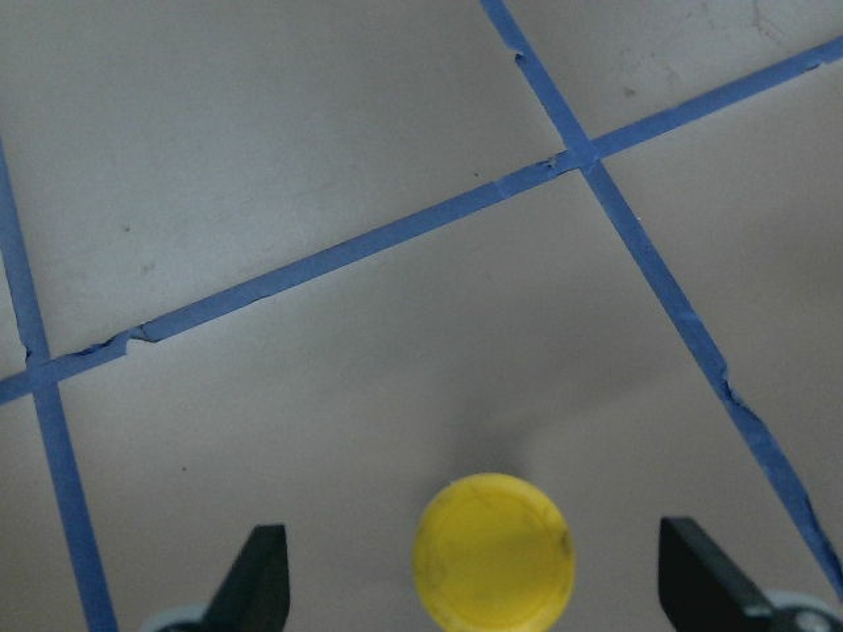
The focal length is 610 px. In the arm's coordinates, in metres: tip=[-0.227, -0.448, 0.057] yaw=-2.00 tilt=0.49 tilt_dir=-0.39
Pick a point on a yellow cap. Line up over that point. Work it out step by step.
Yellow cap: at (493, 553)
Going straight down, the gripper lands at: (469, 536)
Offset right in the image ≈ 0.005 m
Offset up in the image ≈ -0.004 m
Image right, in the arm's axes = (cos(yaw), sin(yaw)) = (cos(-2.00), sin(-2.00)) = (-0.416, -0.909)
Image up, in the arm's axes = (-sin(yaw), cos(yaw)) = (0.909, -0.416)
Move = offset right × image right + offset up × image up = 0.005 × (-0.416, -0.909) + (-0.004) × (0.909, -0.416) = (-0.006, -0.003) m
Target = tip + move = (-0.227, -0.448) + (-0.006, -0.003) = (-0.233, -0.451) m
Distance to move = √((-0.006)² + (-0.003)²) = 0.007 m
Already lined up (within 0.02 m)? 0.007 < 0.02, so yes
